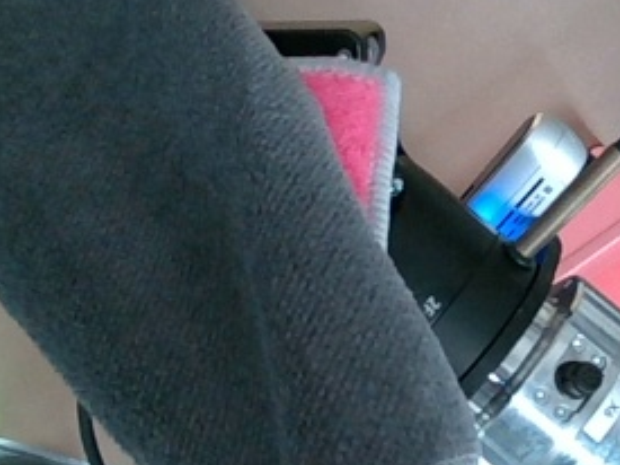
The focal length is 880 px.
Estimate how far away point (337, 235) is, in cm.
18.1
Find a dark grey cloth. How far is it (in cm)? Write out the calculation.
Position in the image: (48, 71)
Edge pixels: (12, 310), (294, 72)
Span in the image = sqrt((294 - 12)^2 + (310 - 72)^2) = 369 px
Real span: about 8.2 cm
Distance = focal length * real span / span in the image = 880 * 8.2 / 369 = 19.6 cm
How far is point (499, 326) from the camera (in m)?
0.32
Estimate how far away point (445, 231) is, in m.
0.33
